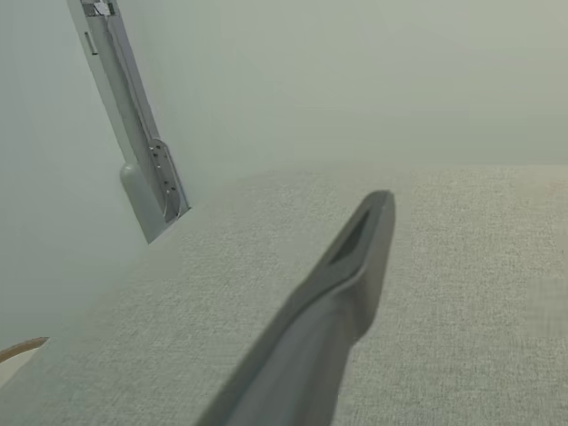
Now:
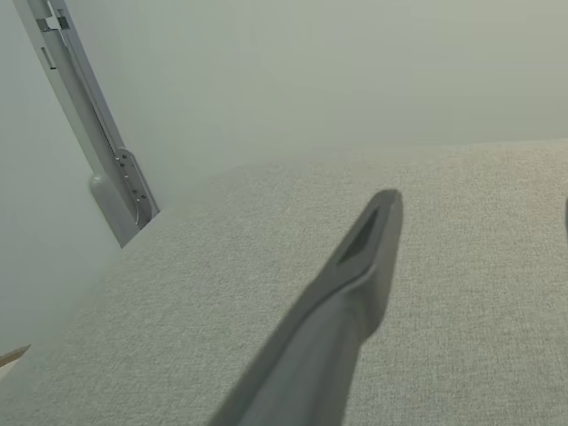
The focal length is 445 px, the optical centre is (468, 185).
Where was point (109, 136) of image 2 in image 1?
[145, 127]
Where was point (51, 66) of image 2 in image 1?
[93, 53]
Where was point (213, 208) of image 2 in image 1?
[239, 216]
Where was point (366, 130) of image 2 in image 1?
[402, 139]
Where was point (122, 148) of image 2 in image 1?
[156, 138]
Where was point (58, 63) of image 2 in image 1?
[102, 50]
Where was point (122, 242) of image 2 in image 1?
[148, 239]
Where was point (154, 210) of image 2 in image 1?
[184, 204]
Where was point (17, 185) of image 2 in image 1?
[48, 171]
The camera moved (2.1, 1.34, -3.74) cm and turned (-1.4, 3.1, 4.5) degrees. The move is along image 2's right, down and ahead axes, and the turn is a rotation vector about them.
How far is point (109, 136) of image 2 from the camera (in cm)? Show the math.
Match in image 1: (145, 127)
Lens distortion: too large to triangulate
Depth by eye: about 84.8 cm
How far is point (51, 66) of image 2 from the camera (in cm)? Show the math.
Match in image 1: (93, 53)
Lens distortion: too large to triangulate
Depth by eye: about 67.4 cm
